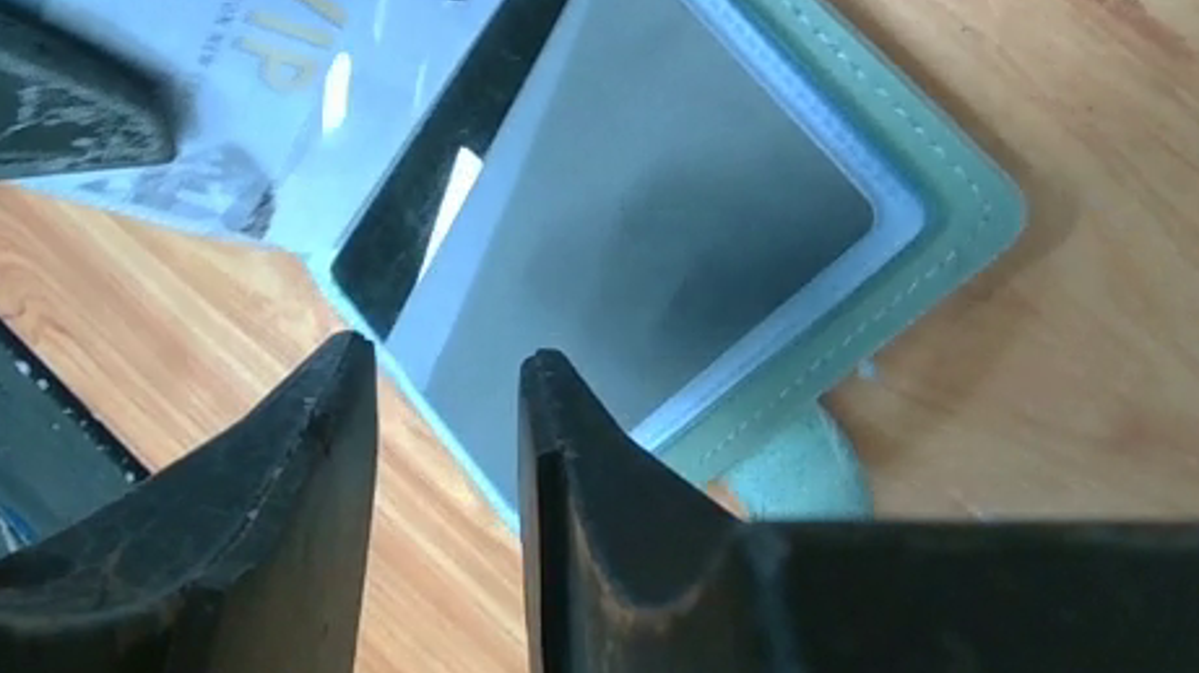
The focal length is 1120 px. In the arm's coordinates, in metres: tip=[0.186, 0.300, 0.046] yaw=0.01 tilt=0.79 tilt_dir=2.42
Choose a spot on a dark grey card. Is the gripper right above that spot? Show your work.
Dark grey card: pixel (648, 235)
Spot straight below the gripper: (542, 300)
Gap right in the picture ≈ 0.017 m
Gap up in the picture ≈ 0.014 m
Picture right, in the arm's axes = (cos(yaw), sin(yaw)) = (cos(0.01), sin(0.01)) = (1.000, 0.010)
Picture up, in the arm's axes = (-sin(yaw), cos(yaw)) = (-0.010, 1.000)
Move = gap right × picture right + gap up × picture up = 0.017 × (1.000, 0.010) + 0.014 × (-0.010, 1.000) = (0.017, 0.014) m
New position = tip + move = (0.186, 0.300) + (0.017, 0.014) = (0.203, 0.314) m
Length of the move = √(0.017² + 0.014²) = 0.022 m
Lined up (within 0.02 m)? 0.022 ≥ 0.02, so no
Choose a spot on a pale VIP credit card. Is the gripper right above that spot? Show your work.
Pale VIP credit card: pixel (258, 37)
Spot straight below the gripper: (542, 300)
Gap right in the picture ≈ -0.033 m
Gap up in the picture ≈ 0.038 m
Picture right, in the arm's axes = (cos(yaw), sin(yaw)) = (cos(0.01), sin(0.01)) = (1.000, 0.010)
Picture up, in the arm's axes = (-sin(yaw), cos(yaw)) = (-0.010, 1.000)
Move = gap right × picture right + gap up × picture up = -0.033 × (1.000, 0.010) + 0.038 × (-0.010, 1.000) = (-0.033, 0.038) m
New position = tip + move = (0.186, 0.300) + (-0.033, 0.038) = (0.153, 0.338) m
Length of the move = √((-0.033)² + 0.038²) = 0.050 m
Lined up (within 0.02 m)? 0.050 ≥ 0.02, so no
